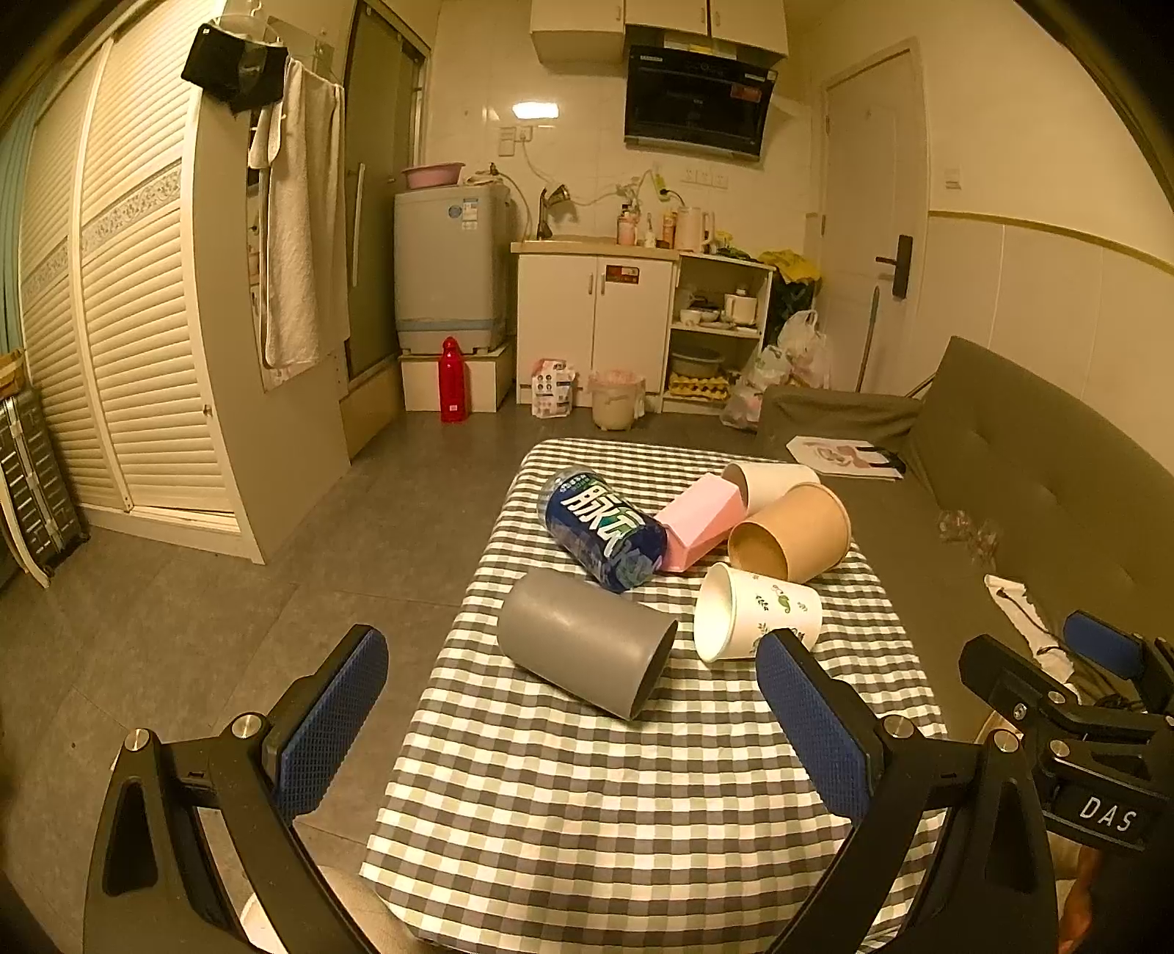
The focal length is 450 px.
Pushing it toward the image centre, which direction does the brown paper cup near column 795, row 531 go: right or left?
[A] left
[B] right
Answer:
A
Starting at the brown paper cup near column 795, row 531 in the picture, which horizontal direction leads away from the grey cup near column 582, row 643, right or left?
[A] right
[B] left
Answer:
A
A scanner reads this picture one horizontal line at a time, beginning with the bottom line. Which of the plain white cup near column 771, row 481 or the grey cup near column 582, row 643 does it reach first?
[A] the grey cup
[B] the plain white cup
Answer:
A
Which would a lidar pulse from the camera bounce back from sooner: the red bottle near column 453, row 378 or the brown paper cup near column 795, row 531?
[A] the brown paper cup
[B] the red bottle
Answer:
A
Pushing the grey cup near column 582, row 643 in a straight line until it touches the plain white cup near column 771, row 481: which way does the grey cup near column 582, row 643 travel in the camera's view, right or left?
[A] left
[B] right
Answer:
B
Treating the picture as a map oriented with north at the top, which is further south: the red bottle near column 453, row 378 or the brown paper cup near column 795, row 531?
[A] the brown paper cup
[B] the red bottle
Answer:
A
